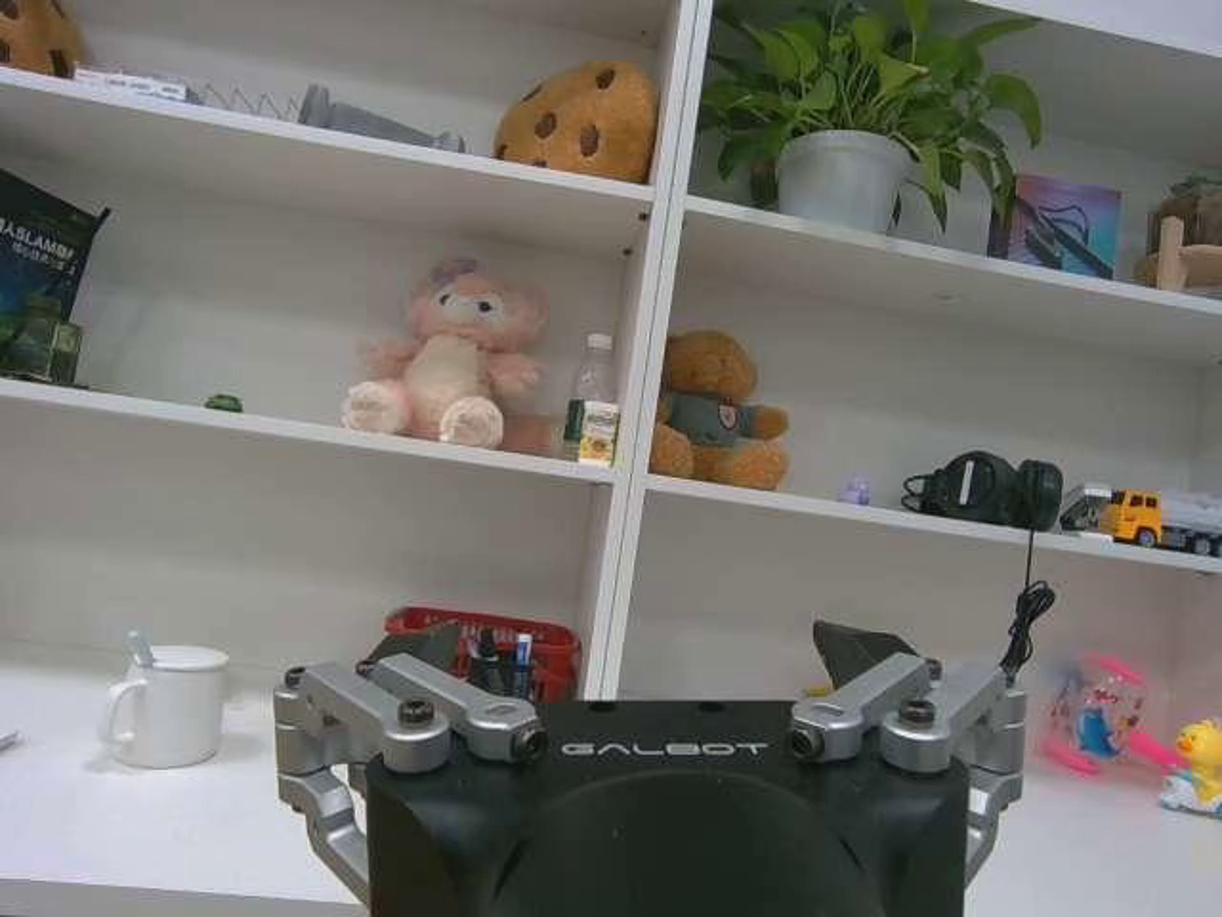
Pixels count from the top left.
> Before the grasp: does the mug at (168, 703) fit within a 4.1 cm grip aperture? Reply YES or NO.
NO
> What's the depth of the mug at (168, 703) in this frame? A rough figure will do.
67 cm or so.
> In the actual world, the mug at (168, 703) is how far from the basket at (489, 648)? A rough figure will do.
About 32 cm, straight-line.
